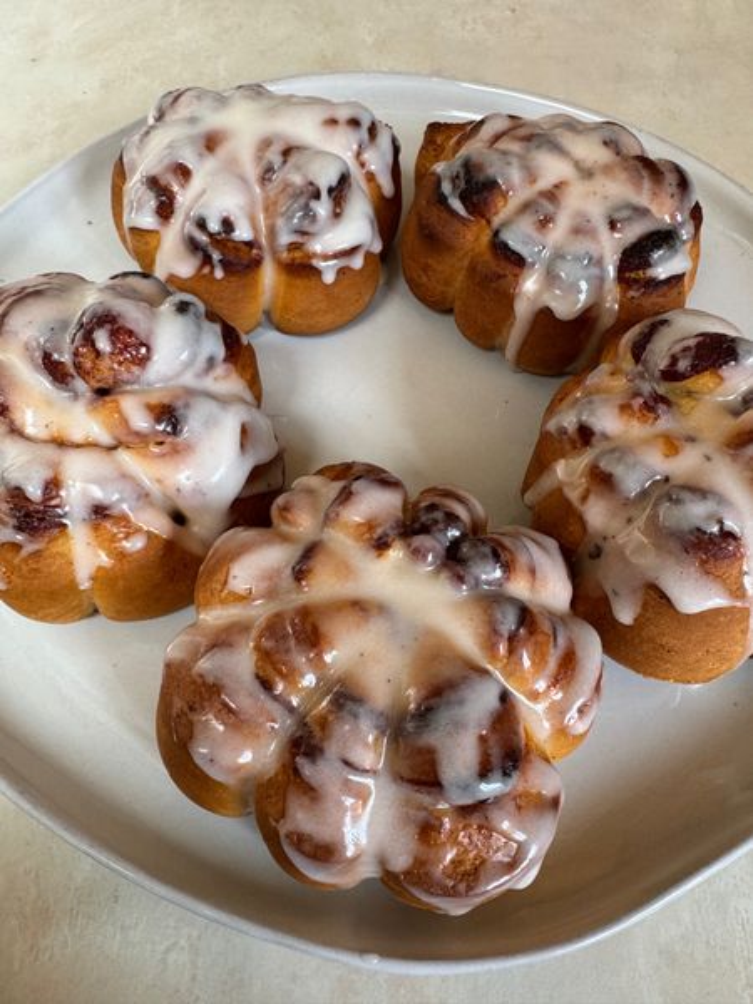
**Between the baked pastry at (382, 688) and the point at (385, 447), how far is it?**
Approx. 9.9 cm

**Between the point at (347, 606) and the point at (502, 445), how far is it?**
Approx. 9.4 cm

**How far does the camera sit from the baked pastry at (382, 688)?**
Approx. 32.0 cm

